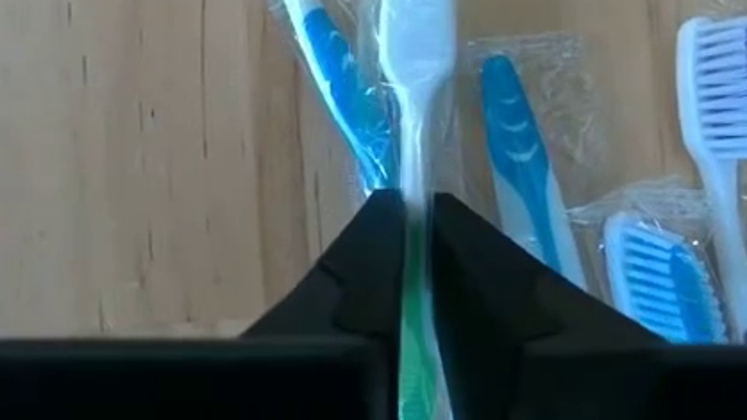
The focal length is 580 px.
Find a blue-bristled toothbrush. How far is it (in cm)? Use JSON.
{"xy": [662, 285], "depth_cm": 11.2}
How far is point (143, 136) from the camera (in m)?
0.116
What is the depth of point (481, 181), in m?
0.120
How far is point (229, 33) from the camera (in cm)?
11.9
